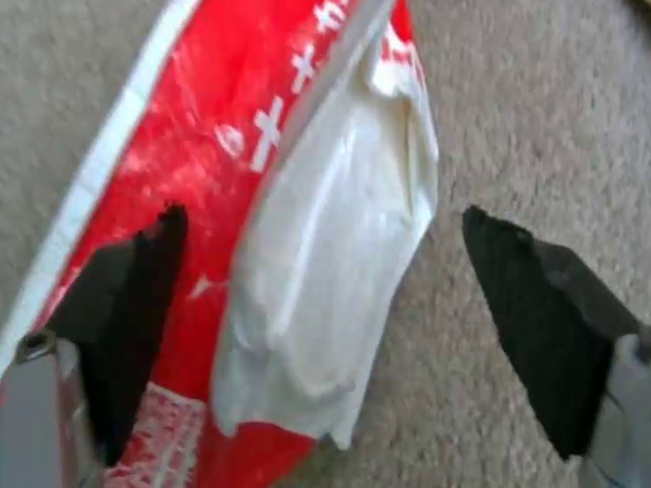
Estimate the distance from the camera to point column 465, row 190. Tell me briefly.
The depth is 16.2 cm.
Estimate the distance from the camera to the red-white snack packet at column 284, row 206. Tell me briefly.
The depth is 11.4 cm.
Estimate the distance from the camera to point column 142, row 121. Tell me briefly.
The depth is 12.2 cm.
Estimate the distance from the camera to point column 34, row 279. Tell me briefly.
The depth is 11.3 cm.
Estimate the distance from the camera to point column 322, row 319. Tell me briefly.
The depth is 11.8 cm.
